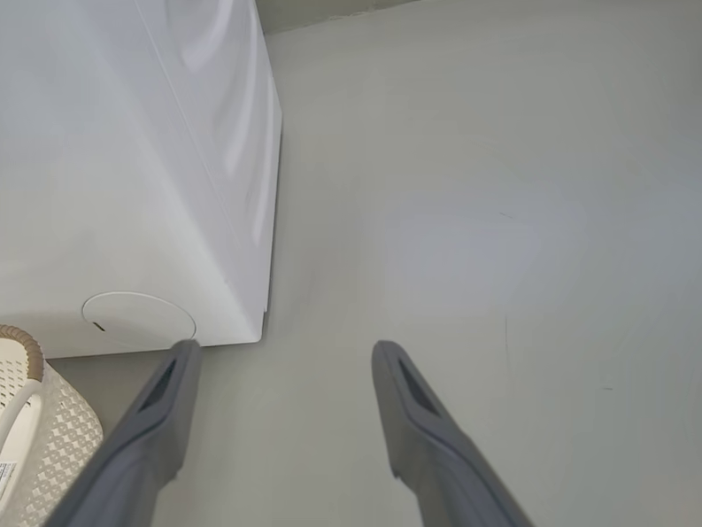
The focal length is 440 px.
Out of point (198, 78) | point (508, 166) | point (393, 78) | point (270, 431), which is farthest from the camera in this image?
point (393, 78)

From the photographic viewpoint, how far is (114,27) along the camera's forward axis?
0.203 meters

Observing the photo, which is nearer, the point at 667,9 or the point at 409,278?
the point at 409,278

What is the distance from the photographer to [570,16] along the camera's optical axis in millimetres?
729

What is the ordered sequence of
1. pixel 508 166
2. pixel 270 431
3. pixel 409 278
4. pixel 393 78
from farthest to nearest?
1. pixel 393 78
2. pixel 508 166
3. pixel 409 278
4. pixel 270 431

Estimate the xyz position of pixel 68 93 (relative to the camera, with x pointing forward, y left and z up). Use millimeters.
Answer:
(198, 140, 86)

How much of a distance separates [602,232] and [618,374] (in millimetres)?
152

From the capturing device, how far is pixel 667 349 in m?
0.386

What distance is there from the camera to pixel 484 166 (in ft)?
1.807

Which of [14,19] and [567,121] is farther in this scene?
[567,121]

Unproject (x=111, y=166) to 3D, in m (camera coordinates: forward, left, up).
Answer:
(0.234, 0.138, 0.057)

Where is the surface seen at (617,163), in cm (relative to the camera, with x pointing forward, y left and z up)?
(52.5, -28.4, 10.7)

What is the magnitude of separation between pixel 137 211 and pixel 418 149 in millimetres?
407

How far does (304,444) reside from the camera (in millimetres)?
365

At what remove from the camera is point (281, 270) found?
0.493 meters

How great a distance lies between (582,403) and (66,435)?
1.373 feet

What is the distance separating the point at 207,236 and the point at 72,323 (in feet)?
0.613

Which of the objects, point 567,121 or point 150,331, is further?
point 567,121

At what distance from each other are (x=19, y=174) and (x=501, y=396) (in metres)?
0.387

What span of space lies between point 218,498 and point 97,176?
274mm

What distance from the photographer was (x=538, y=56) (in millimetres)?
675

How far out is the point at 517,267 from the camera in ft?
1.493

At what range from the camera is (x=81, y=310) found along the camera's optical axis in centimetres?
35.3
